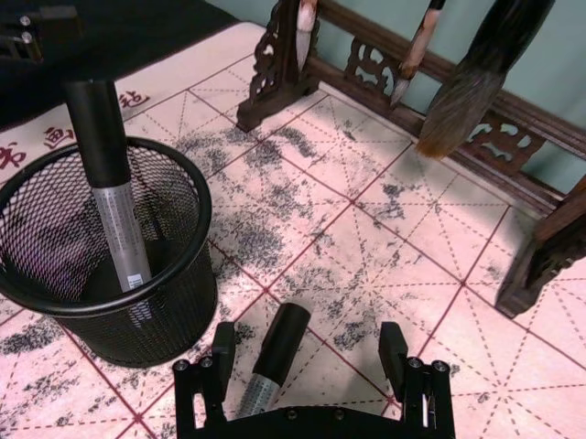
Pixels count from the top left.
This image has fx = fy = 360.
Kindly provide the distance between the pen holder at (198, 251) and the surface at (531, 187). Roughly is fine. Use a full sentence. As the crow flies, the pen holder at (198, 251) to the surface at (531, 187) is 0.22 metres.
What's the depth of the surface at (162, 411) in this frame? Roughly is fine. Use a full sentence. The camera sees the surface at (162, 411) at a depth of 0.19 metres.
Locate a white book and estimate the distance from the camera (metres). I can't answer that: there isn't a white book in the photo.
Work out how far the surface at (35, 121) is from the camera's viewpoint. Roughly is fine. Use a full sentence. From where the picture was taken, the surface at (35, 121) is about 0.30 metres away.
